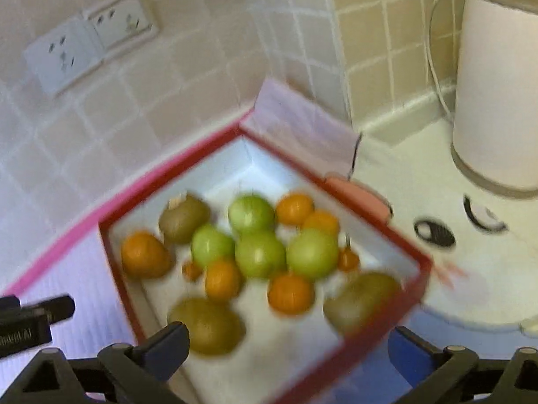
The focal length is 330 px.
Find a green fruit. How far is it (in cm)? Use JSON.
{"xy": [260, 254], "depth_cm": 30.5}
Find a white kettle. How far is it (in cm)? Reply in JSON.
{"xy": [525, 43], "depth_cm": 20.7}
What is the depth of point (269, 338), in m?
0.296
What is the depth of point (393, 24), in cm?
33.1
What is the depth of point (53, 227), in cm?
44.5
